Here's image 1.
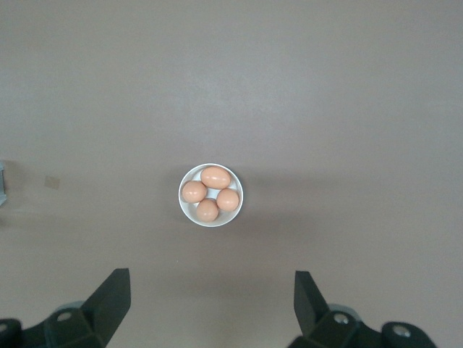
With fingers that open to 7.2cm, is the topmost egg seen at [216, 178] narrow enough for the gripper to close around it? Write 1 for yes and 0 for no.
1
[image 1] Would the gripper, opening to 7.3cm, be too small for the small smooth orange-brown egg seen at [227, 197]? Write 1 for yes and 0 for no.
0
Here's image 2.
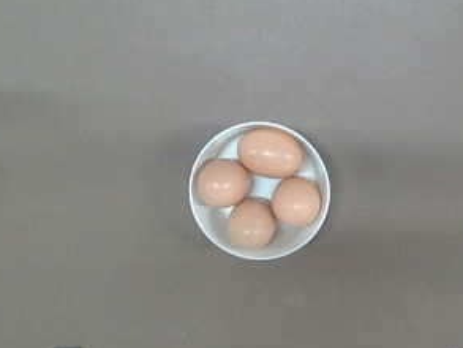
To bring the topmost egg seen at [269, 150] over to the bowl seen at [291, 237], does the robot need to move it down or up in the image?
Down
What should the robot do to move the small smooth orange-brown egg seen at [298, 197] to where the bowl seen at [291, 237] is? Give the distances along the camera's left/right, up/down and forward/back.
Left: 0.6cm, down: 3.7cm, forward: 1.5cm
